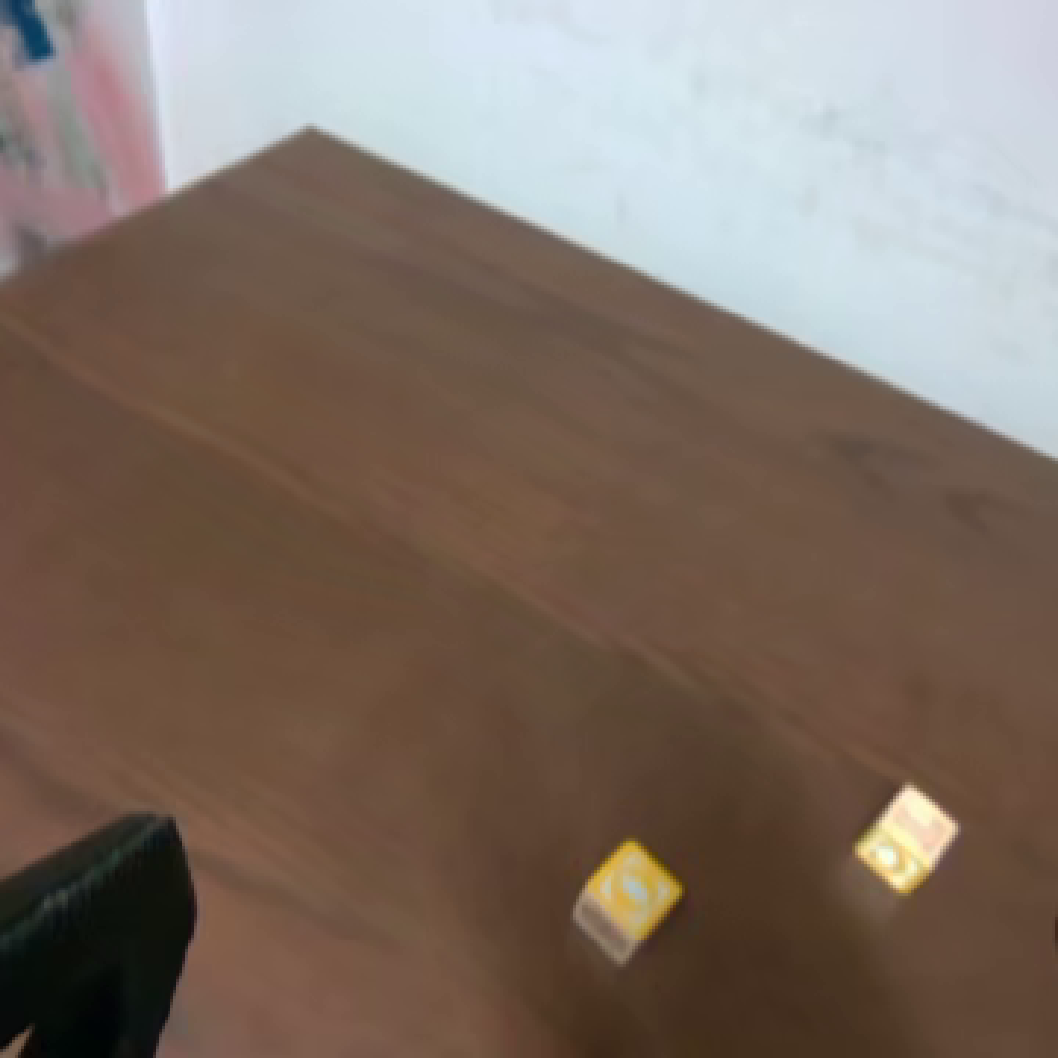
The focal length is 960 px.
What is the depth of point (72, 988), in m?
0.077
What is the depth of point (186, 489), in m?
0.503
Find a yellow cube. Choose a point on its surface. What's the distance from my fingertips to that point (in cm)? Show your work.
Where the fingertips would meet: pixel (609, 868), depth ~ 9.5 cm
Yellow cube: pixel (627, 897), depth ~ 37.5 cm
Forward = object depth - fingertip depth = 37.5 - 9.5 = 28.0 cm
Right of the fingertips ~ 0.4 cm
Down from the fingertips ~ 11.1 cm
Distance = sqrt(forward**2 + right**2 + down**2) = sqrt(28.0**2 + 0.4**2 + 11.1**2) = 30.1 cm
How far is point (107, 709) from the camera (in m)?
0.412
